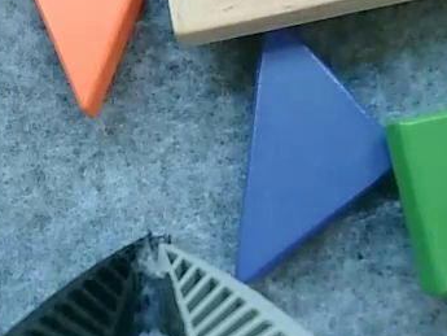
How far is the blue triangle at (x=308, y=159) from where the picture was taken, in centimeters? It's 12.6 centimeters away.
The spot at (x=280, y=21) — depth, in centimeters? Maybe 12.6 centimeters.
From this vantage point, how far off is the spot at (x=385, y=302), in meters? 0.130 meters.
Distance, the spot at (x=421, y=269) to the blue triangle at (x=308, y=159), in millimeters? Best guess: 31 millimeters.
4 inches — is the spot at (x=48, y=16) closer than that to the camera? No.
